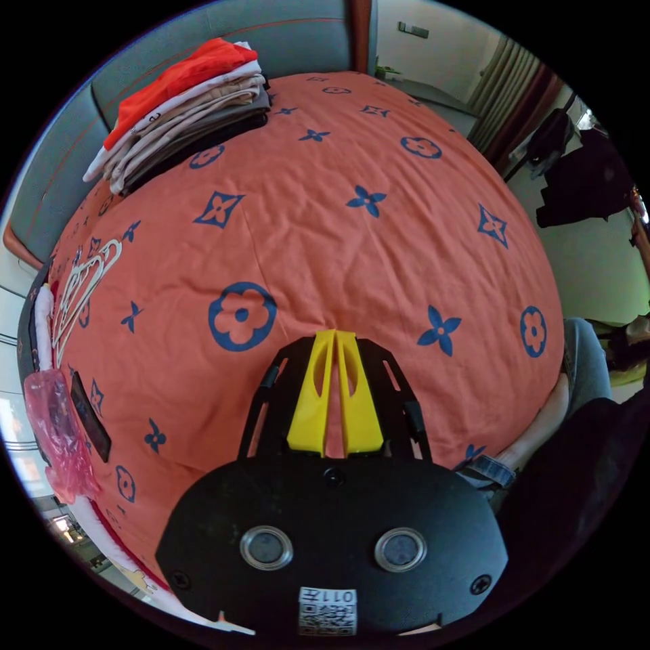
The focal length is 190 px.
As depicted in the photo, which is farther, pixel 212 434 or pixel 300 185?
pixel 300 185

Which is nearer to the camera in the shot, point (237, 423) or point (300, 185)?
point (237, 423)

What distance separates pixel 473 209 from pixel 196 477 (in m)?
0.487

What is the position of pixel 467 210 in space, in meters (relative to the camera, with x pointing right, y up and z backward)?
(0.188, 0.161, -0.184)

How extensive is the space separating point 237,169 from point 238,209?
9.4cm

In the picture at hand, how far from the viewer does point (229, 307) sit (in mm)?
174

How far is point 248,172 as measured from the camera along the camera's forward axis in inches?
7.84

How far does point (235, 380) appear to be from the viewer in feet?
0.539

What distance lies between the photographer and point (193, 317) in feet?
0.567

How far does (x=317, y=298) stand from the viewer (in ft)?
0.570

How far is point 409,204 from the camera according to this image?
18.7cm

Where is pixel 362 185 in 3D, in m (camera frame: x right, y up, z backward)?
(0.041, 0.177, -0.191)

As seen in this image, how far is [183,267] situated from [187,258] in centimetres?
1.2

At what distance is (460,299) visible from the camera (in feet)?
0.559

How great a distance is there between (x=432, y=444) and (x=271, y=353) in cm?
18.6

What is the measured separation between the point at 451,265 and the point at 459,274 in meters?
0.013

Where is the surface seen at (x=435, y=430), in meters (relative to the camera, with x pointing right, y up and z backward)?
(0.107, -0.101, -0.157)

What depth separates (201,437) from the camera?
154 millimetres

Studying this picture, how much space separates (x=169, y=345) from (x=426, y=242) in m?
0.309

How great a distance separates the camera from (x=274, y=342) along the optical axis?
0.554ft
